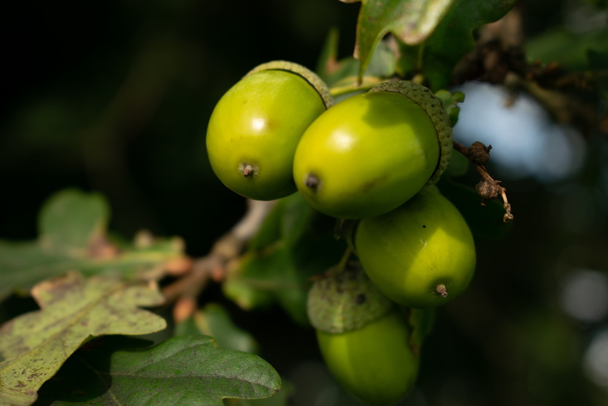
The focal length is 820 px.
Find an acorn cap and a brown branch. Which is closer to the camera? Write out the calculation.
Acorn cap: at (431, 112), depth ≈ 9.7 cm
Brown branch: at (216, 259), depth ≈ 15.4 cm
Compare the depths: 9.7 < 15.4
Answer: acorn cap
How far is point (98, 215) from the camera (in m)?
0.177
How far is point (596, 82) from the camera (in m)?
0.130
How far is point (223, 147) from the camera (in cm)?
9.7
